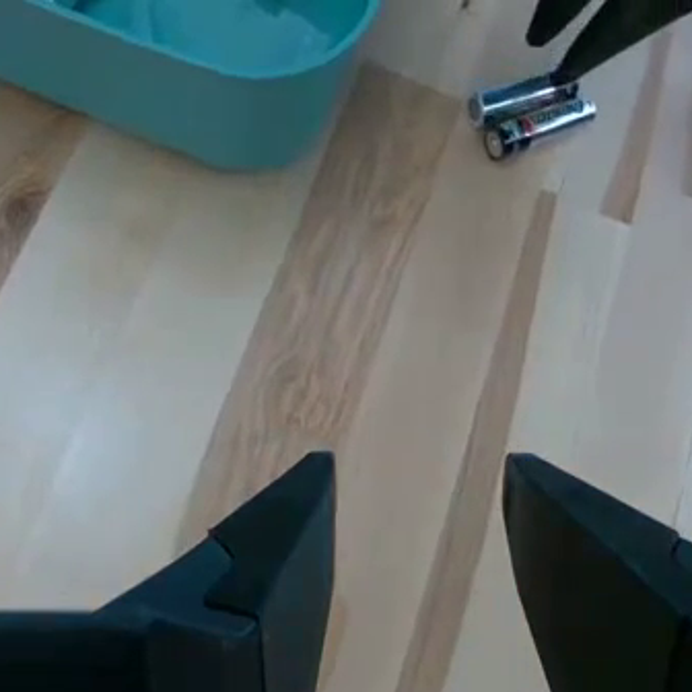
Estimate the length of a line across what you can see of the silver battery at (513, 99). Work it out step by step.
Actual size ≈ 4.2 cm
Opposite edges: (468, 114), (560, 84)
Apparent size = √((560 - 468)² + (114 - 84)²) = 97 px
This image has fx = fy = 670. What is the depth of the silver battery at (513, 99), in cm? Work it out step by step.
Depth = focal length · actual size / apparent size = 670 · 4.2 / 97 = 29.0 cm
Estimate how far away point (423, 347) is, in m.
0.261
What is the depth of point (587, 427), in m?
0.267
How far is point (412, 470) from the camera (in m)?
0.249
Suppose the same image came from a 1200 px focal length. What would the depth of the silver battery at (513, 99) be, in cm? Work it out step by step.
Depth = focal length · actual size / apparent size = 1200 · 4.2 / 97 = 52.0 cm
